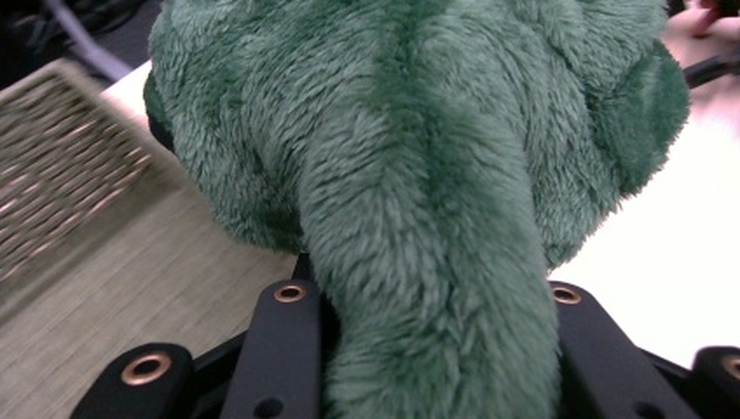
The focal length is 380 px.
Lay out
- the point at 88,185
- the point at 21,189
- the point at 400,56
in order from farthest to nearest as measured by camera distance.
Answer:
1. the point at 88,185
2. the point at 21,189
3. the point at 400,56

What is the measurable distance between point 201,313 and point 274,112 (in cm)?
23.8

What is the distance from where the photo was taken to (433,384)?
58mm

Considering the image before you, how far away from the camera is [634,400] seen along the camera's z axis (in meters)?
0.053

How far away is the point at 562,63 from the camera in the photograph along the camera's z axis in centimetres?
8.1

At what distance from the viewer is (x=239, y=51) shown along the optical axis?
8.6 centimetres

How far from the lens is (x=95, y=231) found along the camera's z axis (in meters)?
0.308

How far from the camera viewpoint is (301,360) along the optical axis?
0.201ft

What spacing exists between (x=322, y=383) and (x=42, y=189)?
319mm

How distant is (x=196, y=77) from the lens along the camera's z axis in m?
0.089

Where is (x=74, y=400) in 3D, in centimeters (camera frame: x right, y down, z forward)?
(-19.7, 12.7, 25.1)

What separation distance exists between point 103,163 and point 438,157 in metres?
0.320

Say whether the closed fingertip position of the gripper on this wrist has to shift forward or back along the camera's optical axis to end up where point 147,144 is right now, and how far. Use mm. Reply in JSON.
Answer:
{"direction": "forward", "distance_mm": 184}

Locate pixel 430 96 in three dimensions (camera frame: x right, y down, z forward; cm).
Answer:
(1.2, -2.2, 7.3)

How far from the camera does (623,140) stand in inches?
3.37

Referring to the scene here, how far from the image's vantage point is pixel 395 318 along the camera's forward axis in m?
0.064

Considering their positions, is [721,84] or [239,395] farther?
[721,84]

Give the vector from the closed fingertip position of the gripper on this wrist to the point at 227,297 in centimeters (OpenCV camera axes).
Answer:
(-11.4, 5.7, 16.5)

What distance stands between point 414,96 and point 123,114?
0.280 meters

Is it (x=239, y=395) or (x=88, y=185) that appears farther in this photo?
(x=88, y=185)

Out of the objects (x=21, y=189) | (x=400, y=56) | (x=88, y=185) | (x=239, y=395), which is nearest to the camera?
(x=239, y=395)

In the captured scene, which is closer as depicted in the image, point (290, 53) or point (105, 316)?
point (290, 53)

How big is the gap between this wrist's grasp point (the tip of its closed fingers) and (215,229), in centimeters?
23.3

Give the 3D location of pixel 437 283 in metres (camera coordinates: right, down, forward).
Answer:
(0.011, 0.012, 0.063)

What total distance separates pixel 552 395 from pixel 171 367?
6.2 cm

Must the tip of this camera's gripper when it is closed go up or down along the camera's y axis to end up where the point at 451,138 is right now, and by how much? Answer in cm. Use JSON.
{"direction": "up", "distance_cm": 2.1}

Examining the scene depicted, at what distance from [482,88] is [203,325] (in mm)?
263
